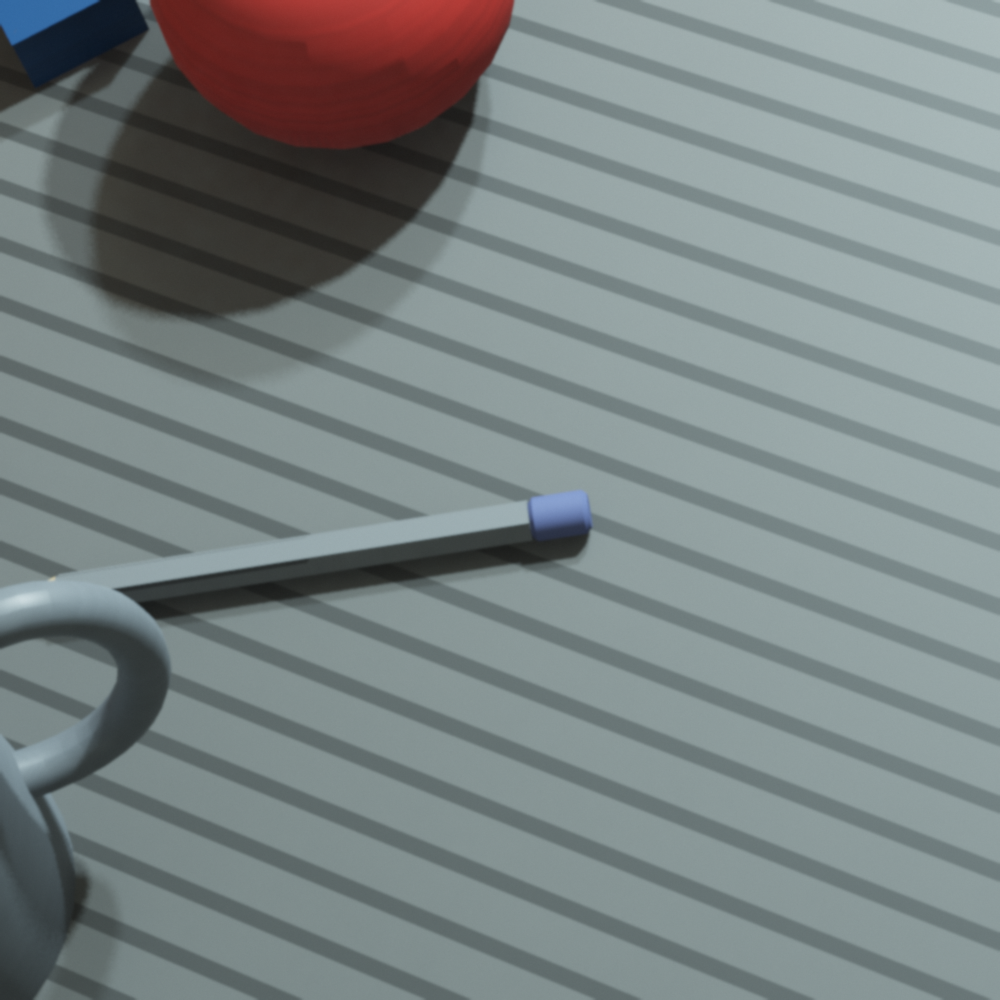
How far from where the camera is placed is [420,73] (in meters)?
0.671

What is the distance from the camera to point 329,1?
658mm

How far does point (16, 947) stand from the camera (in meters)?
0.633

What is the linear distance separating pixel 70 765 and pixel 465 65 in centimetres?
16.2

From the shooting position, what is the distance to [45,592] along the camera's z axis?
582 millimetres

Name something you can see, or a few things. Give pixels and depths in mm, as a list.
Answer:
- pencil [346, 548]: 670 mm

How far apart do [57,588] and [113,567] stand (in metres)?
0.093

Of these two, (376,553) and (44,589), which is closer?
(44,589)

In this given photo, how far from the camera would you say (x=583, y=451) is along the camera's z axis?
68.0 cm

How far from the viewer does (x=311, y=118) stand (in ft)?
2.217

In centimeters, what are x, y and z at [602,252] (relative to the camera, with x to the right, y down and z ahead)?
(2.1, -5.1, 69.7)

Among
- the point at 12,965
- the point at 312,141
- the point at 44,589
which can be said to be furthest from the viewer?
the point at 312,141

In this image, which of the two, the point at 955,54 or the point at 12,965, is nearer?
the point at 12,965

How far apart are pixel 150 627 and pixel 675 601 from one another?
0.374 feet

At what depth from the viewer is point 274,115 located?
677 millimetres

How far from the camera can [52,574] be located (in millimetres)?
687

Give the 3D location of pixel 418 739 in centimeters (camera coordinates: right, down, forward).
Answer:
(-1.6, 4.7, 66.1)

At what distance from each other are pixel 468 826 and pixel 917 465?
0.114 m
